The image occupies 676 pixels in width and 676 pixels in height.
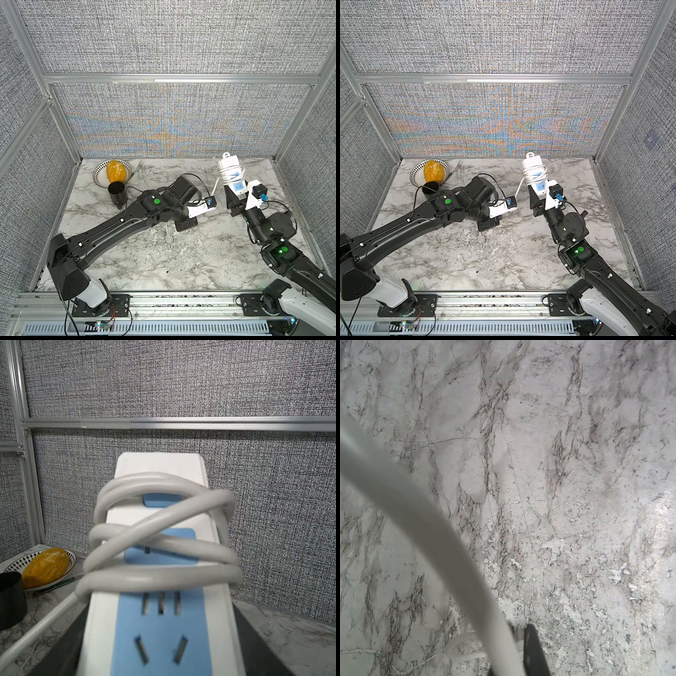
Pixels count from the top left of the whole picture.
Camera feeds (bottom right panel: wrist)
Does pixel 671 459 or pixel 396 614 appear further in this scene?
pixel 396 614

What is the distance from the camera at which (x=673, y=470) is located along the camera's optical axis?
0.282 meters

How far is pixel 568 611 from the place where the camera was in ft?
0.922

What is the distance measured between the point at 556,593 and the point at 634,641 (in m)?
0.109

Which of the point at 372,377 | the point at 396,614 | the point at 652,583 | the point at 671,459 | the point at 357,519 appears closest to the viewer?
the point at 652,583

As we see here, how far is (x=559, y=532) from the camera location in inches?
11.88

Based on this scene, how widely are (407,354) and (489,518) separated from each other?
34.4 cm

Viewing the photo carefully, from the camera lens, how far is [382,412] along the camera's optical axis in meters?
0.409

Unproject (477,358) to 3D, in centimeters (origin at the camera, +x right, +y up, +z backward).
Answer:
(-5.3, 24.6, -38.2)

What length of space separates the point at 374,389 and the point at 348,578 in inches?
13.11

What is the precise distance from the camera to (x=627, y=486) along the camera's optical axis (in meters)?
0.292

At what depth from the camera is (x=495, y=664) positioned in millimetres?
64

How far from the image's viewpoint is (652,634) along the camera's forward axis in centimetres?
25.5

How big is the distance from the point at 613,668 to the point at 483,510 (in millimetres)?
266

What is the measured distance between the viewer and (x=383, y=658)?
0.328m

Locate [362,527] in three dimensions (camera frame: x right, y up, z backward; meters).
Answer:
(-0.256, -0.033, -0.378)

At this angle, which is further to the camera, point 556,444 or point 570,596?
point 556,444
